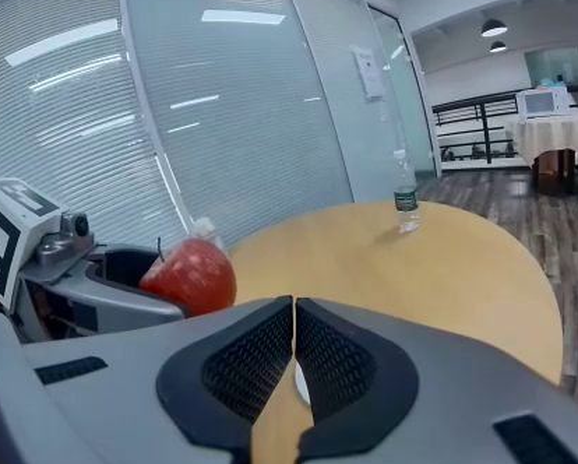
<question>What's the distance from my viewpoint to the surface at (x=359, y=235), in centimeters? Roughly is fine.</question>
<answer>64 cm</answer>
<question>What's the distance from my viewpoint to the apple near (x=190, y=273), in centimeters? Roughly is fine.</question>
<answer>14 cm</answer>
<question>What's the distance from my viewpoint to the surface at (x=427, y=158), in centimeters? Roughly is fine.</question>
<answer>229 cm</answer>
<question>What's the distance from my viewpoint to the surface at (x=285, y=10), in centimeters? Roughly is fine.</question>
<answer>88 cm</answer>
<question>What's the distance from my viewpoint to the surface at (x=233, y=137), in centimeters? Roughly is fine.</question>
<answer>92 cm</answer>
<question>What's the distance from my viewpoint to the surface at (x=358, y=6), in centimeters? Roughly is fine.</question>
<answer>122 cm</answer>
